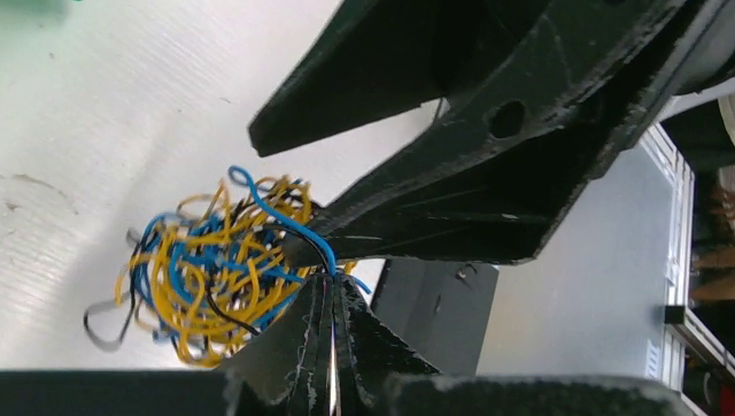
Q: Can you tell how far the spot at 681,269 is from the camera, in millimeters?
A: Approximately 822 millimeters
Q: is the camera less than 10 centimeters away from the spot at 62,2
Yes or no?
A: No
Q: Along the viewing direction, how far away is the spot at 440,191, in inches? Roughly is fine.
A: Approximately 6 inches
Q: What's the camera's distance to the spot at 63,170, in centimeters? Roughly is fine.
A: Approximately 25 centimeters
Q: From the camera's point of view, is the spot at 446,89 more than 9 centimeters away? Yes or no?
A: Yes
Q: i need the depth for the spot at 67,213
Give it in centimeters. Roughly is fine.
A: Approximately 25 centimeters
